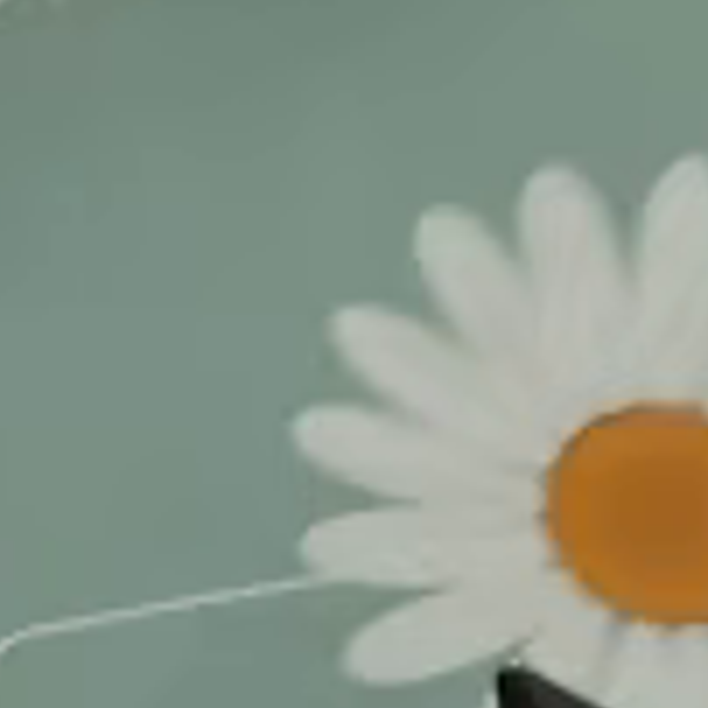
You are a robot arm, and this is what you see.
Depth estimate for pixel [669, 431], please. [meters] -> 0.270 m.
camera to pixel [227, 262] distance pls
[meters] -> Somewhere near 0.279 m.
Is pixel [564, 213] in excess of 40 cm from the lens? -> Nope.
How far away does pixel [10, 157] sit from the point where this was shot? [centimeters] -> 28.3 cm or so.
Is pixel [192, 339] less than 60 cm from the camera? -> Yep.
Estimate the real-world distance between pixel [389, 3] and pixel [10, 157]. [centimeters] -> Around 7.2 cm, point to point.
